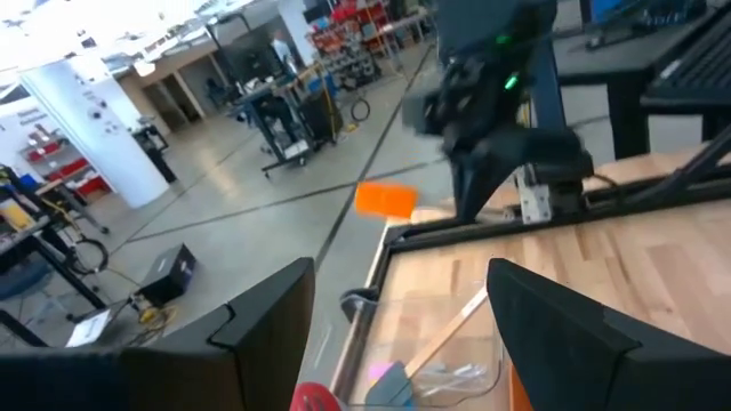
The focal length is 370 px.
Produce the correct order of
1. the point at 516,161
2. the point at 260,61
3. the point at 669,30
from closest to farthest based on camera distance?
1. the point at 516,161
2. the point at 669,30
3. the point at 260,61

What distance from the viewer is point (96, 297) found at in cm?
308.3

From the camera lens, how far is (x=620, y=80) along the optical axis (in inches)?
32.36

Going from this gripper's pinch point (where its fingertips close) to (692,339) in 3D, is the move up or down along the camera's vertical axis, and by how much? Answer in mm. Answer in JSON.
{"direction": "down", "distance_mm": 137}

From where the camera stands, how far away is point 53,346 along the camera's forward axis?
3.023 m

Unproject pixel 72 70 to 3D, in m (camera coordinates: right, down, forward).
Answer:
(-4.081, -1.913, 5.035)

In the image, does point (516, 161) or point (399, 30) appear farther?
point (399, 30)

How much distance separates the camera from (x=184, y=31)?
5.684 m

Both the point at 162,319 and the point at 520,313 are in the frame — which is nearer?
the point at 520,313

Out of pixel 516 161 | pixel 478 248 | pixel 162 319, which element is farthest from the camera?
pixel 162 319

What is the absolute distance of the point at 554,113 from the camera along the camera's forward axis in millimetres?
586

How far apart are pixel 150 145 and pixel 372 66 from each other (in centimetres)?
387.4

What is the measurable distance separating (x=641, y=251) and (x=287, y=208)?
3.295 m

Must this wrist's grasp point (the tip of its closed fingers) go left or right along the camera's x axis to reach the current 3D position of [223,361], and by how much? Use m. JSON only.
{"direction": "left", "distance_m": 0.032}

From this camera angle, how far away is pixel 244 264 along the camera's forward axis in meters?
3.026

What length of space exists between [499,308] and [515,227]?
66.4cm

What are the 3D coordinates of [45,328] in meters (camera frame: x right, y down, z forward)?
(-3.039, 1.120, 3.434)

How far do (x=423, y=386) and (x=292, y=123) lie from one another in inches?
176.31

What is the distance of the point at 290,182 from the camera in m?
4.200

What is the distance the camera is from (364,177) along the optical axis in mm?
3485

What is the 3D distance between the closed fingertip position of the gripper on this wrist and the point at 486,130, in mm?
251

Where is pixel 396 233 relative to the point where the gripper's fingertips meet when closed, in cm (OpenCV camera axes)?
(5.4, 3.7, 74.3)

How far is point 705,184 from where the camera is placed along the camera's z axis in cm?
60.0

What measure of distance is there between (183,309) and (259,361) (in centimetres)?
316.8

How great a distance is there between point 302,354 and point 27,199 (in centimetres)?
353.1

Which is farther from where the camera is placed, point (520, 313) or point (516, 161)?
point (516, 161)

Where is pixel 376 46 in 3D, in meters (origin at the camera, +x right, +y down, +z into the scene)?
(0.117, -2.534, 5.736)
